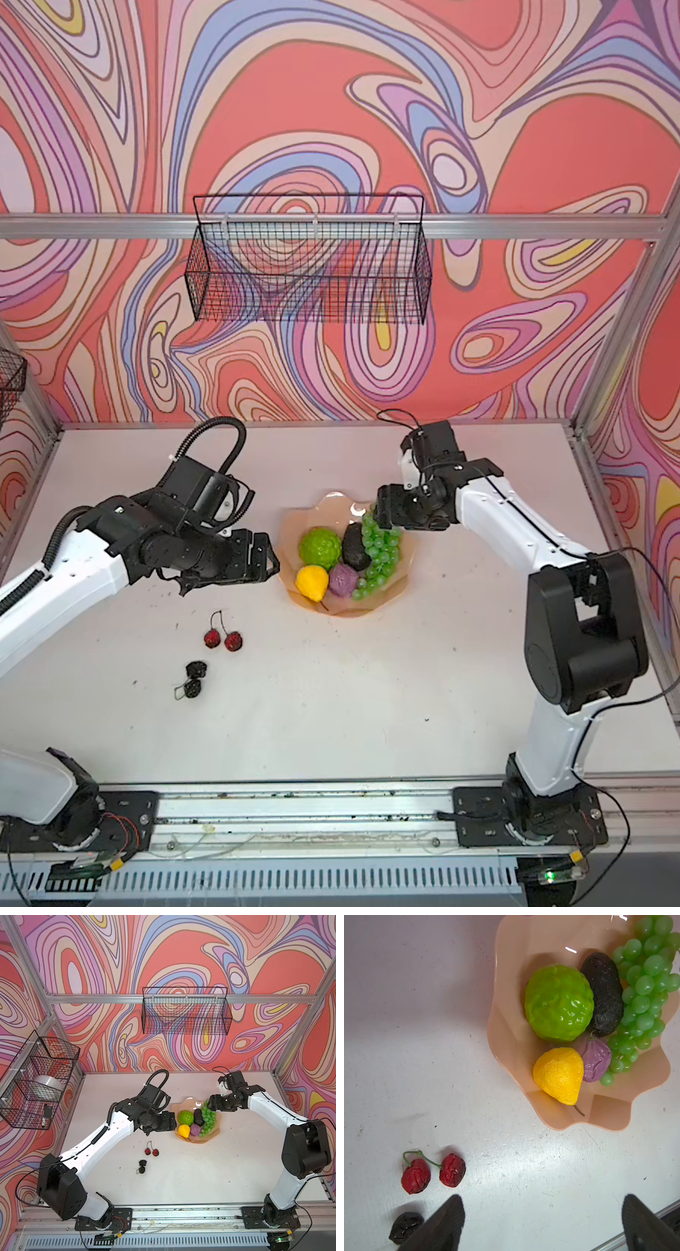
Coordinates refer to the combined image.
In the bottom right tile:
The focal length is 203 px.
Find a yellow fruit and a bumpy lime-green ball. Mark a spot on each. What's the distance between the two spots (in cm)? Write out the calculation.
Yellow fruit: pixel (559, 1075), depth ≈ 20.7 cm
Bumpy lime-green ball: pixel (558, 1002), depth ≈ 20.0 cm
Gap across the image ≈ 6.6 cm
Depth gap = 20.7 - 20.0 = 0.7 cm
Total distance = √(gap across the image² + depth gap²) = √(6.6² + 0.7²) = 6.6 cm
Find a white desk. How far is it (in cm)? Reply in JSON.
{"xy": [345, 1040], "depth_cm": 19.5}
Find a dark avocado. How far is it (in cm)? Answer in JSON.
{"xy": [603, 993], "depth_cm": 23.3}
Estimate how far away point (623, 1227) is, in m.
0.094
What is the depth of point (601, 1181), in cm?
33.2
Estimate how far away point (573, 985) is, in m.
0.199
